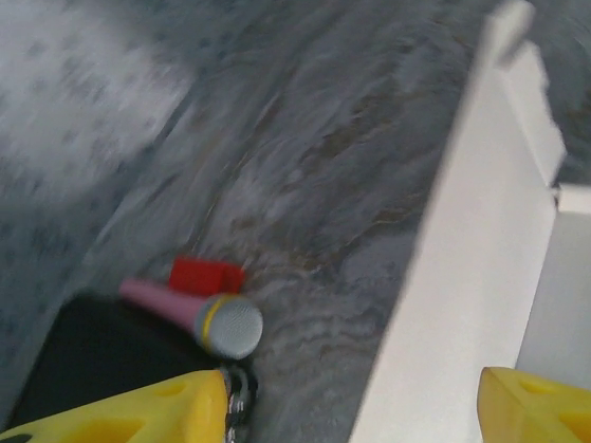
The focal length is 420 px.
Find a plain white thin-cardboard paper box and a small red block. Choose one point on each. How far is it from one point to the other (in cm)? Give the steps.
Plain white thin-cardboard paper box: pixel (534, 277), depth ≈ 28.2 cm
Small red block: pixel (196, 277), depth ≈ 37.3 cm
Gap across the image ≈ 26.3 cm
Depth gap = 37.3 - 28.2 = 9.1 cm
Distance = √(gap across the image² + depth gap²) = √(26.3² + 9.1²) = 27.8 cm
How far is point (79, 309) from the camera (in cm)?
36.7
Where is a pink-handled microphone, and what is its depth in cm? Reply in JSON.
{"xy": [224, 322], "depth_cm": 32.7}
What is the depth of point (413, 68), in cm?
38.1
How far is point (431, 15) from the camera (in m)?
0.390
